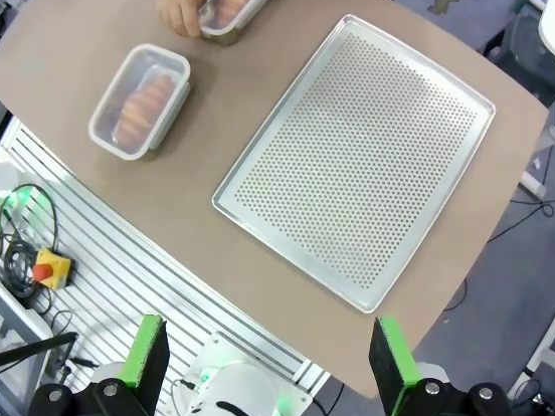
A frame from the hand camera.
Where along the depth axis is the surface at 371,270, counting from the camera?
[1] 540 mm
[2] 119 mm
[3] 254 mm
[1] 540 mm
Find the distance between the surface at 180,349 and the camera.
[1] 1207 mm
[2] 714 mm
[2] 714 mm
What's the depth to the perforated metal tray at 361,162?
[1] 1250 mm
[2] 834 mm
[3] 1875 mm
[4] 556 mm
[4] 556 mm
What is the distance between the camera and the surface at 178,319?
[1] 721 mm
[2] 496 mm
[1] 721 mm
Relative to the camera, is the surface at 242,283 nearer than the surface at 31,90?
[1] Yes
[2] No
[1] Yes
Please report the distance between the lens and the surface at 281,27.
[1] 140 mm
[2] 594 mm
[3] 289 mm
[4] 1222 mm
[2] 594 mm
